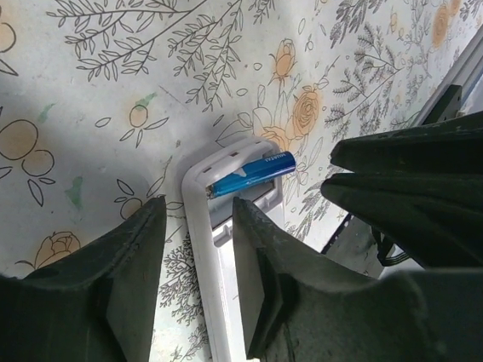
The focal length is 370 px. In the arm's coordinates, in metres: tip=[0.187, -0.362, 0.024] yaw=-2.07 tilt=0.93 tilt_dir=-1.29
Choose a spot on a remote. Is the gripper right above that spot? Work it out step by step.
Remote: pixel (208, 234)
Going straight down, the gripper lands at: (196, 207)
Offset right in the image ≈ 0.004 m
Offset up in the image ≈ -0.013 m
Image right, in the arm's axes = (cos(yaw), sin(yaw)) = (cos(-2.07), sin(-2.07)) = (-0.479, -0.878)
Image up, in the arm's axes = (-sin(yaw), cos(yaw)) = (0.878, -0.479)
Move = offset right · image right + offset up · image up = 0.004 · (-0.479, -0.878) + (-0.013) · (0.878, -0.479) = (-0.013, 0.003) m
New position = tip + move = (0.187, -0.362) + (-0.013, 0.003) = (0.174, -0.359) m
Length of the move = √((-0.013)² + 0.003²) = 0.013 m
Lined up (within 0.02 m)? 0.013 < 0.02, so yes
